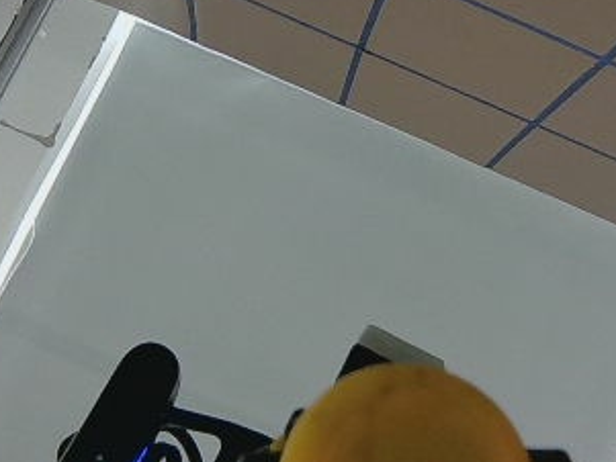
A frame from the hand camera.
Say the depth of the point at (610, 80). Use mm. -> About 997 mm.
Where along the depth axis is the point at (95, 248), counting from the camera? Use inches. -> 98.4 in.
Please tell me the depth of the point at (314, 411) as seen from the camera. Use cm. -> Estimated at 15.2 cm.
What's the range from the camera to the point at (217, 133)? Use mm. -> I'd estimate 2519 mm.
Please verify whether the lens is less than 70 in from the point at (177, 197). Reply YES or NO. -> NO.
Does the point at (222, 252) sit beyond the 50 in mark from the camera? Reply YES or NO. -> YES.
